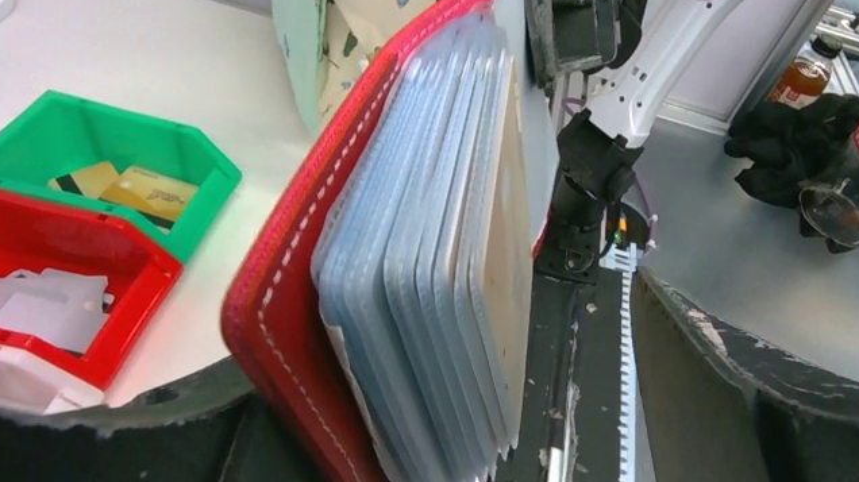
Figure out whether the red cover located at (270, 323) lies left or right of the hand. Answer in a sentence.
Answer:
That's left.
